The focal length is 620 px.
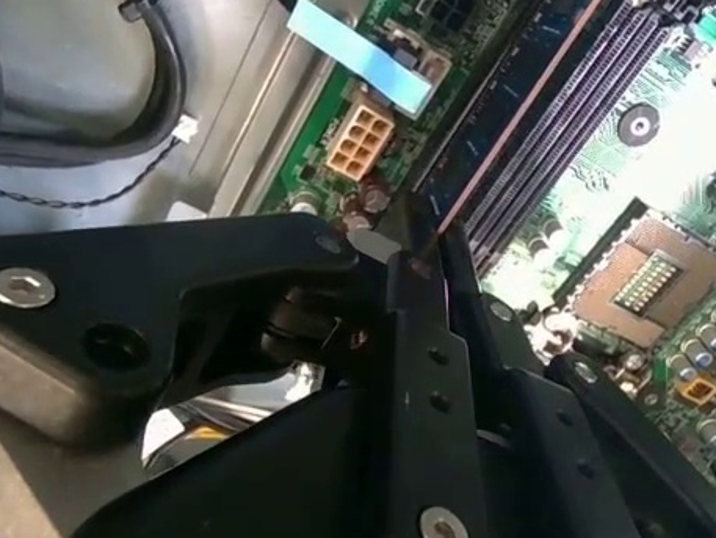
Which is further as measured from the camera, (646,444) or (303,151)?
(303,151)

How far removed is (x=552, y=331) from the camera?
0.651ft

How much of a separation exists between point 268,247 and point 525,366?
0.048 metres

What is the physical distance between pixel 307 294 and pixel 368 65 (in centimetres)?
6.2

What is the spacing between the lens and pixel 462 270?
0.430ft

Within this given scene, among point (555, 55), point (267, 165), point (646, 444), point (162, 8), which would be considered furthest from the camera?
point (267, 165)

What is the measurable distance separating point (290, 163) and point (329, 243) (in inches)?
2.52

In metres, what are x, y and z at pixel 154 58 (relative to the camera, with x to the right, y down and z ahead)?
(-0.055, -0.057, 0.171)

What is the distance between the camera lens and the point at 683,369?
202mm

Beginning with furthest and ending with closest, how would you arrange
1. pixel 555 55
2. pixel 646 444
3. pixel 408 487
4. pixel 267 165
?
pixel 267 165 → pixel 555 55 → pixel 646 444 → pixel 408 487

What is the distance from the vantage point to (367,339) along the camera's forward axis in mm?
105

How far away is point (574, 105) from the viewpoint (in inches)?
6.16

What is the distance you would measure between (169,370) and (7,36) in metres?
0.140

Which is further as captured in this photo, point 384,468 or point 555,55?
point 555,55

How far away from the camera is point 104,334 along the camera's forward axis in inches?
2.86

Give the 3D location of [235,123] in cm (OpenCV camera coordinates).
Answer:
(-3.5, -4.2, 17.8)

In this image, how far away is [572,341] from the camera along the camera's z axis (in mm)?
201

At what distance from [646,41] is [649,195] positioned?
4.7cm

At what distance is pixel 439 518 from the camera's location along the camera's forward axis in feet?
0.210

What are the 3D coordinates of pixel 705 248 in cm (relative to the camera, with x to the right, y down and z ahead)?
(10.8, -0.6, 18.4)

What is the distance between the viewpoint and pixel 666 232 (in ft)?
0.595

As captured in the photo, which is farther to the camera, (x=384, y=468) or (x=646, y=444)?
(x=646, y=444)

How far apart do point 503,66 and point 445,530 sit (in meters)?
0.117
